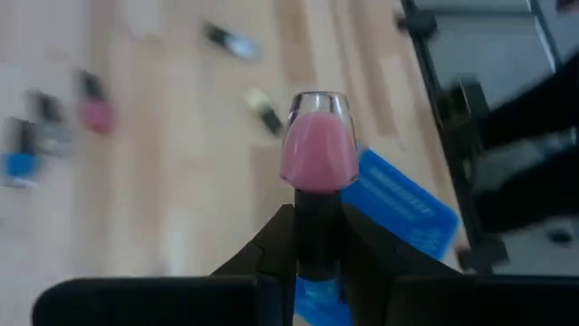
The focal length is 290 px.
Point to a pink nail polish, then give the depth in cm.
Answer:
(316,150), 8.1 cm

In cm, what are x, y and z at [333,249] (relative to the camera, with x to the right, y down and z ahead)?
(1.3, 2.6, 9.0)

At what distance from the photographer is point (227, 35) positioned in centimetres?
33.4

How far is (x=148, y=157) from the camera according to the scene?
29.7cm

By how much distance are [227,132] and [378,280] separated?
0.276 meters

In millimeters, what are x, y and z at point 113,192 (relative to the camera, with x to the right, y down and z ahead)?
(-173, 26, 283)

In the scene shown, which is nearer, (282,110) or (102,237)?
(102,237)

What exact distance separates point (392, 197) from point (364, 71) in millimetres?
166

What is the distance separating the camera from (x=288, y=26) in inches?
14.35

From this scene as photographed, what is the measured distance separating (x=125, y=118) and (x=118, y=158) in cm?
4.4

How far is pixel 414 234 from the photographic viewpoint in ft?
0.964

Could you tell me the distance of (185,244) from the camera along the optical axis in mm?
282

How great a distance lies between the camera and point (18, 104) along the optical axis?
28.9 cm

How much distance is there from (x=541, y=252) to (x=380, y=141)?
1328 millimetres

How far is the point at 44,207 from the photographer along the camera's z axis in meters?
0.270

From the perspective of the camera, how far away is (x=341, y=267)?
8.9 centimetres

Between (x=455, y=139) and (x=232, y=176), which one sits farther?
(x=455, y=139)
